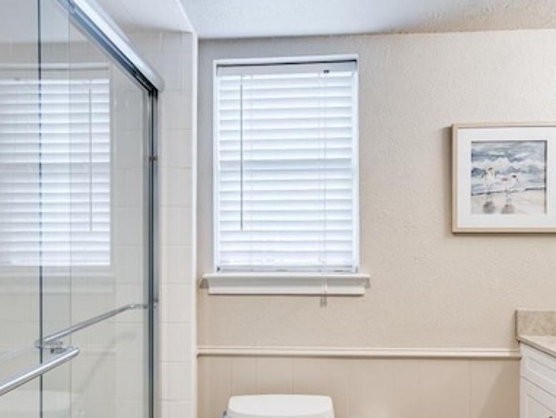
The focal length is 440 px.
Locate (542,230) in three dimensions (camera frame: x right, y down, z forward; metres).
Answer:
(1.09, 0.09, 1.81)

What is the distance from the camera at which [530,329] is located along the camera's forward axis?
1.78 m

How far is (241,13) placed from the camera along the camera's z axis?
176 cm

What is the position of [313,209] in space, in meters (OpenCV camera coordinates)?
(0.15, 0.01, 1.92)

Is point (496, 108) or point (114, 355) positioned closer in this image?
point (114, 355)

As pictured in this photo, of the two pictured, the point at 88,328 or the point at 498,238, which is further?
the point at 498,238

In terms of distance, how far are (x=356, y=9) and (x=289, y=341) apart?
1.36 meters

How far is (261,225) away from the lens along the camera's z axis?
6.32 ft

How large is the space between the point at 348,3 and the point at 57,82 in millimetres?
1065

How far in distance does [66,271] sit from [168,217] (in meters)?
0.59

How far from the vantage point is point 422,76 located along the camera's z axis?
1900 mm

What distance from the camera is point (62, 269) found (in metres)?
1.24

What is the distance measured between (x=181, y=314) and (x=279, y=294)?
1.39ft

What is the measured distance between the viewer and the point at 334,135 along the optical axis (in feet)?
6.38

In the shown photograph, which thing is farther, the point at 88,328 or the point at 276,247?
the point at 276,247

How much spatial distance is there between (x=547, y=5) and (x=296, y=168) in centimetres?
112

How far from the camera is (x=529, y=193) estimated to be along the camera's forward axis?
1826 millimetres

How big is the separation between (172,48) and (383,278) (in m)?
1.31

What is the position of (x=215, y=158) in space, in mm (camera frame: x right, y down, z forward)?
(-279, -217, 1939)

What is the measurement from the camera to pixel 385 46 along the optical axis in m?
1.92

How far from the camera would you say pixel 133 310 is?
1.63 metres
